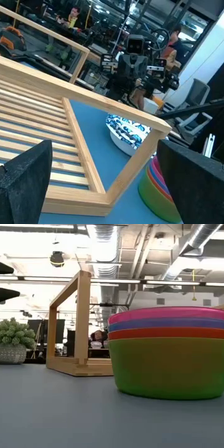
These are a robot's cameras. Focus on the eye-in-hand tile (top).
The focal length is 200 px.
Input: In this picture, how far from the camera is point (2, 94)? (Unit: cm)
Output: I'd say 43.3 centimetres.
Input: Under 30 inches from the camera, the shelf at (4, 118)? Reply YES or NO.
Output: YES
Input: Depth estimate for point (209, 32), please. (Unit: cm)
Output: Maybe 474.6 centimetres.
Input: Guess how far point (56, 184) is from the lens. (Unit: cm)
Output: 29.5 centimetres.
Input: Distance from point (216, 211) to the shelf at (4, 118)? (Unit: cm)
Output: It's about 37.9 centimetres.
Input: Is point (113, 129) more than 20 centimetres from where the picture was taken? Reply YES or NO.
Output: YES
